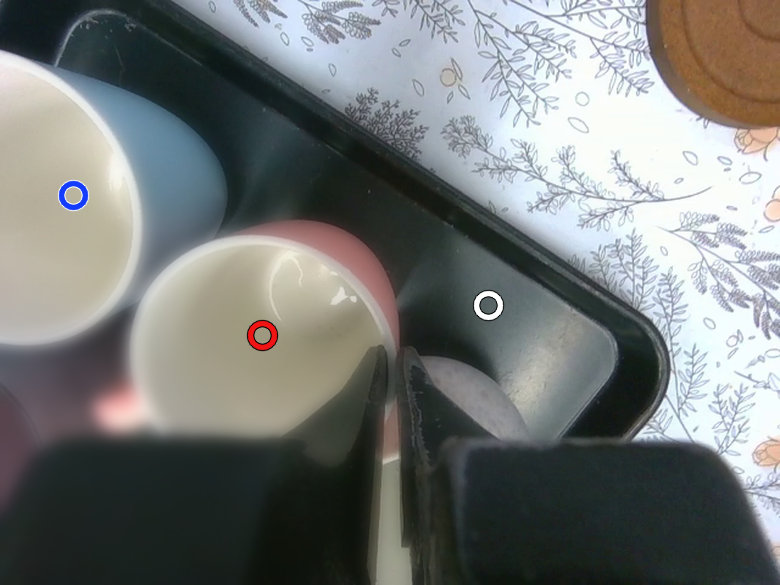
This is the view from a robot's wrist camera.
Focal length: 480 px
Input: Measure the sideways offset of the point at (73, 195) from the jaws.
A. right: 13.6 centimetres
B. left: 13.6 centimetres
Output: B.
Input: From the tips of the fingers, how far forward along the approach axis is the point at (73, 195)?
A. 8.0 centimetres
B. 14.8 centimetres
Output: A.
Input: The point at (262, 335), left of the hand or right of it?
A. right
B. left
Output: B.
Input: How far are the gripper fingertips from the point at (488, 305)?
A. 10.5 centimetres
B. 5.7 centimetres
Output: A.
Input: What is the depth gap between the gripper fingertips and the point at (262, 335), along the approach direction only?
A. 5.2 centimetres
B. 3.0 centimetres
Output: B.
